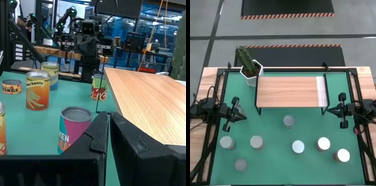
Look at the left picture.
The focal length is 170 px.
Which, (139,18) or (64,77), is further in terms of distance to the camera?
(139,18)

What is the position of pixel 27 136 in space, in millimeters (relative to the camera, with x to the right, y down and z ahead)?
(-140, 93, 361)

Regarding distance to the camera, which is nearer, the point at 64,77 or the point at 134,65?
the point at 64,77

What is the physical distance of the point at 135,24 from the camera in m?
4.642

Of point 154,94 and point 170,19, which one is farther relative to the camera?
point 170,19

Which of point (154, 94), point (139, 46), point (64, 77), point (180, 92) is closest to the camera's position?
point (154, 94)

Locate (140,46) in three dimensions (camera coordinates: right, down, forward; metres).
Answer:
(1.199, -1.184, 4.237)

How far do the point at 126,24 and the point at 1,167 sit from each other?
5110 millimetres

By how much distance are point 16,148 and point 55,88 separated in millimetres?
356

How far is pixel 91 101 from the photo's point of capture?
0.587 m

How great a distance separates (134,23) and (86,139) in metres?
5.103

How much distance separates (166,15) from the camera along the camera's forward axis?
4624 mm

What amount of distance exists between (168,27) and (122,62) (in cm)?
167.2

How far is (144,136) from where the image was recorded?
0.071 metres

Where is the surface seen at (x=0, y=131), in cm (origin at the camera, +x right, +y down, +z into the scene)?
(-15.2, 6.3, 27.7)

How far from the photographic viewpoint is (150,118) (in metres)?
0.202

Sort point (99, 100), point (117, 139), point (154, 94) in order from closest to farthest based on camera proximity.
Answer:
point (117, 139) → point (154, 94) → point (99, 100)

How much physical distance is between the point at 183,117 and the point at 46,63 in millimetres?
537

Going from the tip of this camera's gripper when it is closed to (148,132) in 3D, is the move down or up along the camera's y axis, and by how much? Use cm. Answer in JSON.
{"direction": "down", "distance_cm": 2.2}

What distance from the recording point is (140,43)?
4.218 m

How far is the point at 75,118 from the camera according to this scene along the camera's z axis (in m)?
0.320

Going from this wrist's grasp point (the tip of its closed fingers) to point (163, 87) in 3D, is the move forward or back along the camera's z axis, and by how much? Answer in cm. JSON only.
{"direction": "forward", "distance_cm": 23.9}

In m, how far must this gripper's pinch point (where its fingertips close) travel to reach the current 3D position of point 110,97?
0.542

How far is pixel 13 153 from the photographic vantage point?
0.308 meters

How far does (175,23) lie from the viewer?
15.290 feet

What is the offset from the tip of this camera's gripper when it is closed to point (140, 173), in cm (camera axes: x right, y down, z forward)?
(0.3, 0.8, -5.5)

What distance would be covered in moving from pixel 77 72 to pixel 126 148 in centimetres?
81.9
